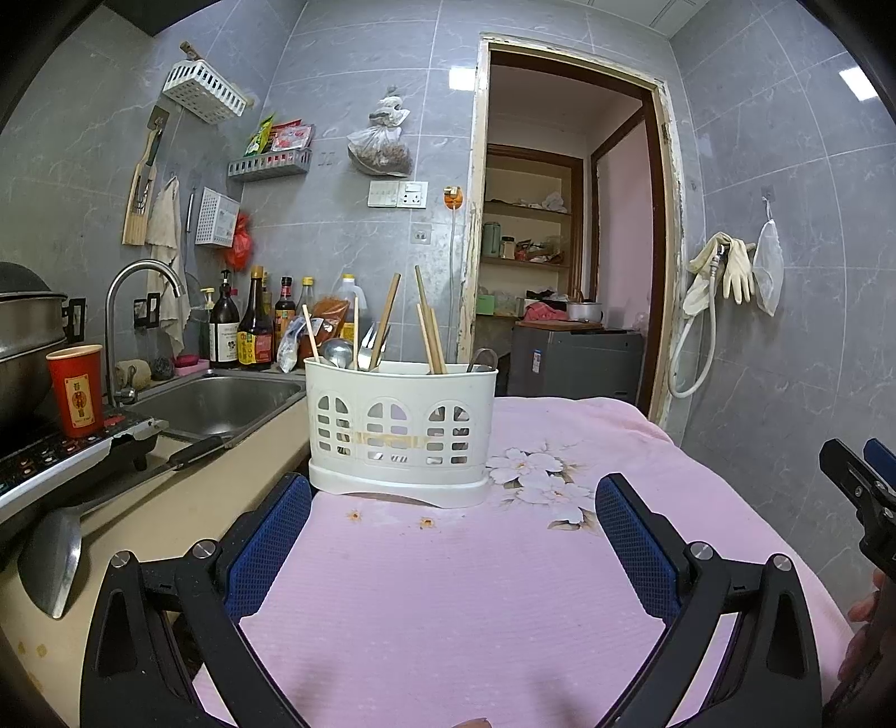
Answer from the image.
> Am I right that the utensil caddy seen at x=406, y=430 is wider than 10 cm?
yes
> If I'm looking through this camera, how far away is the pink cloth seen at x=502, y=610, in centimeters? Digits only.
18.2
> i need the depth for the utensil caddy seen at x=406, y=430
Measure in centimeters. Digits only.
29.5
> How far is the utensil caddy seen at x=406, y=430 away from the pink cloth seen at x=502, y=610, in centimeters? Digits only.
16.9
